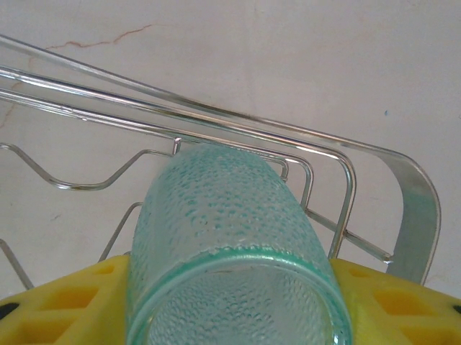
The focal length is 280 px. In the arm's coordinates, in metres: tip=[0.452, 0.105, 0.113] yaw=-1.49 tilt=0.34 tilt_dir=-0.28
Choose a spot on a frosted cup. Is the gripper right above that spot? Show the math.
Frosted cup: at (229, 266)
Going straight down, the gripper lands at: (233, 273)
Offset right in the image ≈ -0.004 m
Offset up in the image ≈ 0.013 m
Image right, in the arm's axes = (cos(yaw), sin(yaw)) = (cos(-1.49), sin(-1.49)) = (0.081, -0.997)
Image up, in the arm's axes = (-sin(yaw), cos(yaw)) = (0.997, 0.081)
Move = offset right × image right + offset up × image up = -0.004 × (0.081, -0.997) + 0.013 × (0.997, 0.081) = (0.013, 0.005) m
Target = tip + move = (0.452, 0.105) + (0.013, 0.005) = (0.465, 0.110) m
Distance to move = √(0.013² + 0.005²) = 0.014 m
Lined up (within 0.02 m)? 0.014 < 0.02, so yes
